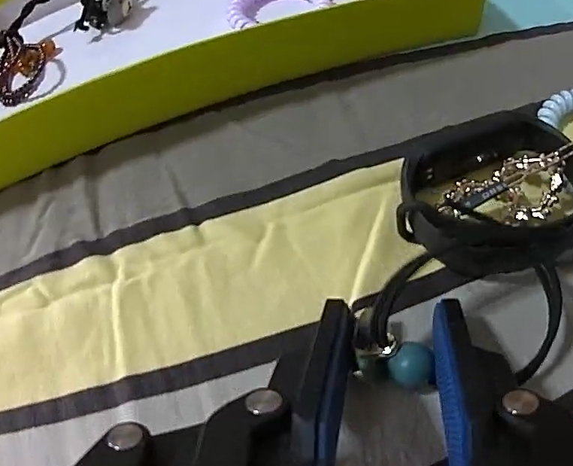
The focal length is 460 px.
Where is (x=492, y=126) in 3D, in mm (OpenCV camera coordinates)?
(68, -36, 140)

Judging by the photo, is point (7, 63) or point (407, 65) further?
point (7, 63)

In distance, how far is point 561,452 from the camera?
59 mm

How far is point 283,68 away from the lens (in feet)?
0.578

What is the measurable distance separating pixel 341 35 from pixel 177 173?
0.273 feet

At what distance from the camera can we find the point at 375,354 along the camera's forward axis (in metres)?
0.120

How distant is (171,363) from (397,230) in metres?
0.081

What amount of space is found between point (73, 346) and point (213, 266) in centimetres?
5.4

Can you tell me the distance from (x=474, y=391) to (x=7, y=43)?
0.268 meters

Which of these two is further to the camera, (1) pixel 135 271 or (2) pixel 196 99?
(2) pixel 196 99

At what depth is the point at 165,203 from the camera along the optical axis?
159 mm

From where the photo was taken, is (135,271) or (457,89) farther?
(457,89)

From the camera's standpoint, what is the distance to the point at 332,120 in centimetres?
17.2

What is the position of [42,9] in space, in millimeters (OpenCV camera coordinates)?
(-165, -134, 242)

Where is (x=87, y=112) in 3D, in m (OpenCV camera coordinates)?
(-0.077, -0.042, 0.159)

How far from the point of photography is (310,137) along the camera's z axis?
16.9 centimetres

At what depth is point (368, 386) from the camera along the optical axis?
12.0 centimetres

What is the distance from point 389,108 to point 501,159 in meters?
0.050

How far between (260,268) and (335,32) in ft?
0.314

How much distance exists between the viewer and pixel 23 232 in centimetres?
16.0

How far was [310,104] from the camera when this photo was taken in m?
0.178

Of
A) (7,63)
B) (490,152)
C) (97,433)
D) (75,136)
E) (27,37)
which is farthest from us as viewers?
(27,37)

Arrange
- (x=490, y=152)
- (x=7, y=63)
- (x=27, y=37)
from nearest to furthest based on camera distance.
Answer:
(x=490, y=152) < (x=7, y=63) < (x=27, y=37)
